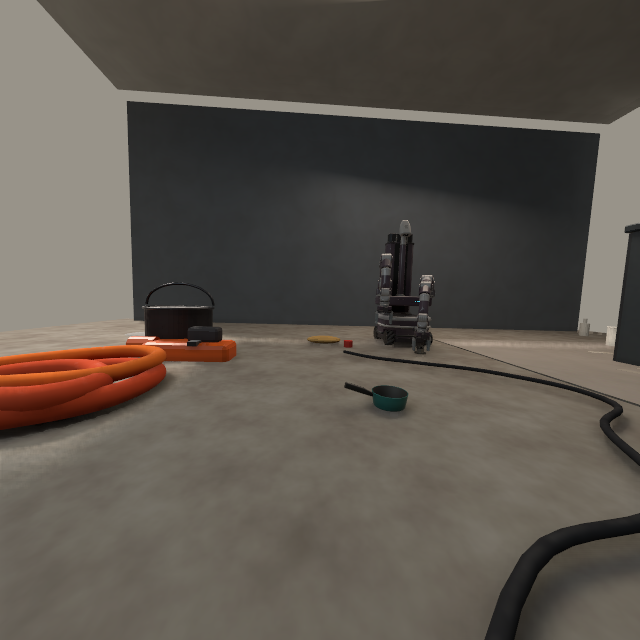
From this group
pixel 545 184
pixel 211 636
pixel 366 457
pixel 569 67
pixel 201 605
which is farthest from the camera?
pixel 545 184

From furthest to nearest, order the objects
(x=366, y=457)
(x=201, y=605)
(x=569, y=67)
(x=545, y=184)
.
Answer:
(x=545, y=184) → (x=569, y=67) → (x=366, y=457) → (x=201, y=605)

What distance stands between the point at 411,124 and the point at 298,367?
377.8 cm

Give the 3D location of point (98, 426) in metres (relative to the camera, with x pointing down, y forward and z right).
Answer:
(0.291, 0.677, -0.605)

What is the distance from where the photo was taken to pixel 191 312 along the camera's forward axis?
1.54m

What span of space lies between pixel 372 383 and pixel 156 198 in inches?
146.79

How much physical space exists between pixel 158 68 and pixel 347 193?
8.346ft

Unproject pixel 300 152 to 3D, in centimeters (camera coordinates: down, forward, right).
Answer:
(-223.1, 330.5, -26.0)

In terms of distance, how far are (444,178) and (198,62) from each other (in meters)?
3.26

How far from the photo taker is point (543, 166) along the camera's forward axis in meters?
3.48

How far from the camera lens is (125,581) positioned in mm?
315

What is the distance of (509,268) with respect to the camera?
11.748ft

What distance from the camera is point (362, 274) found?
137.10 inches

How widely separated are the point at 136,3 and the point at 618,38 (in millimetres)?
4466

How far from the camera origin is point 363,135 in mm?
3326

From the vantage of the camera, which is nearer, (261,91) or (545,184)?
(261,91)

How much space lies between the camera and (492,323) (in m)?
3.64

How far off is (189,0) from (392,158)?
8.240 feet

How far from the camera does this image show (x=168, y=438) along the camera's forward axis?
63.1cm

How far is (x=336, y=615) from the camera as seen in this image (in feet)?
0.94

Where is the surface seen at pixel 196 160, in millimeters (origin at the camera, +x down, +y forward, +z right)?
(-2089, 3248, -1617)

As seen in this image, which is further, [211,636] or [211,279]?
[211,279]

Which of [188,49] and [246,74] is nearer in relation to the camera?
[188,49]
